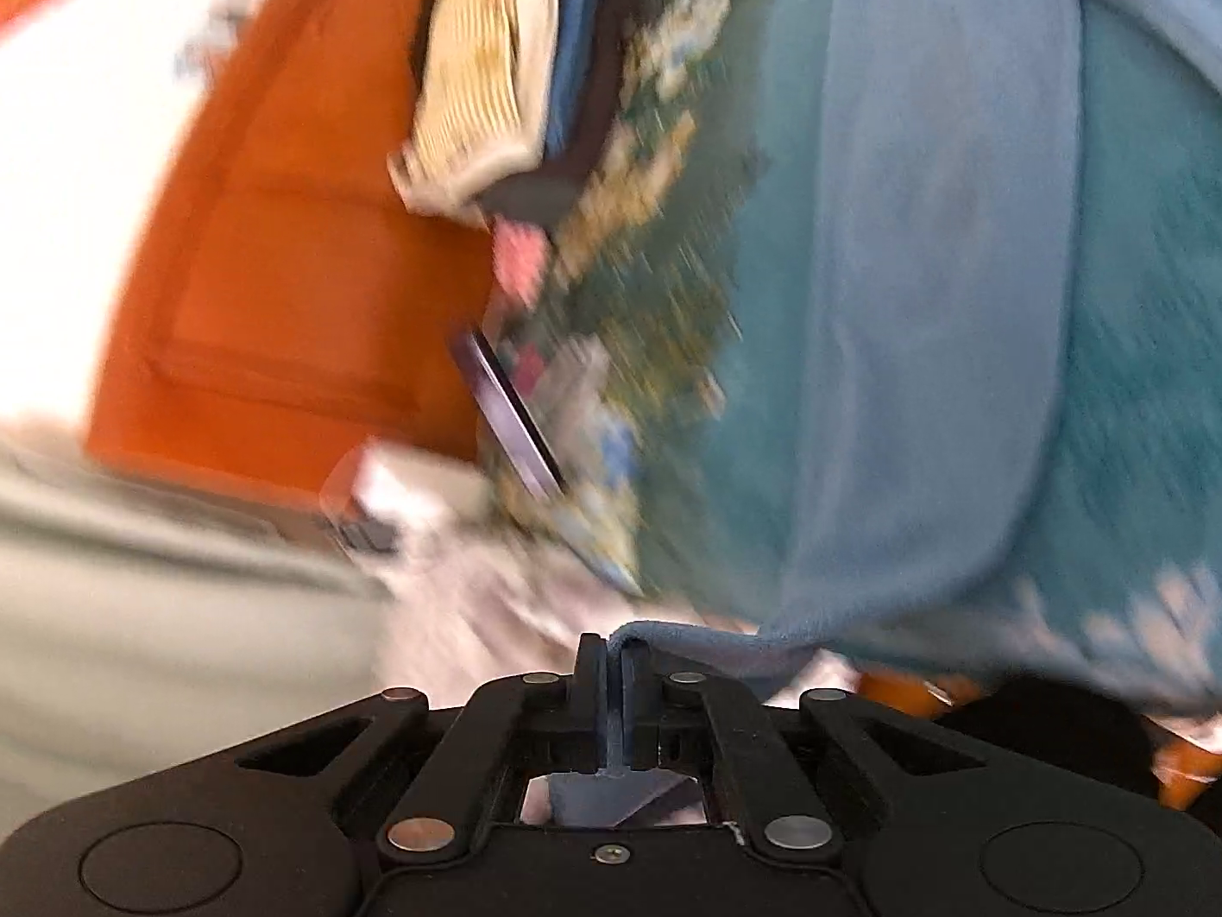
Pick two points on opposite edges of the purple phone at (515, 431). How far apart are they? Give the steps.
Real size ≈ 15.8 cm
Opposite edges: (460, 334), (551, 494)
Apparent size = √((551 − 460)² + (494 − 334)²) = 184 px
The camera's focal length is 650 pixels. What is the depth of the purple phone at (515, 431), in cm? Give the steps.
Depth = focal length × real size / apparent size = 650 × 15.8 / 184 = 55.8 cm
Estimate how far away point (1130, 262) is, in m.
0.148
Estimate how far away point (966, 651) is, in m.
0.202
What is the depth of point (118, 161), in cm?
79.0
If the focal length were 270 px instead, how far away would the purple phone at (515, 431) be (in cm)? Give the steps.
Depth = focal length × real size / apparent size = 270 × 15.8 / 184 = 23.2 cm
